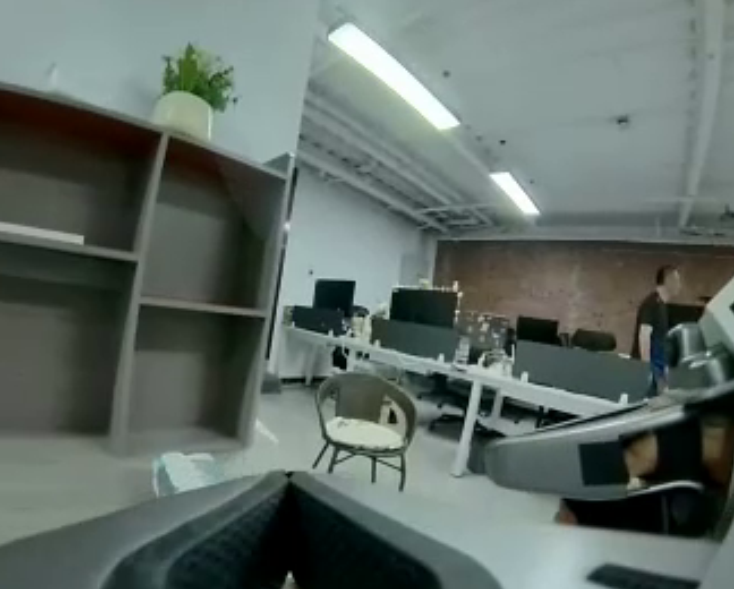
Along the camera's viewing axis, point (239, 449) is 0.58 meters out.
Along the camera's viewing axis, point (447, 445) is 2.90 meters out.
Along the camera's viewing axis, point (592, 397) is 1.87 meters out.
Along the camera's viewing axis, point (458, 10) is 1.80 meters out.
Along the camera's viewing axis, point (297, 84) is 0.79 meters out.
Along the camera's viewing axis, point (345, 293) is 3.44 meters out.
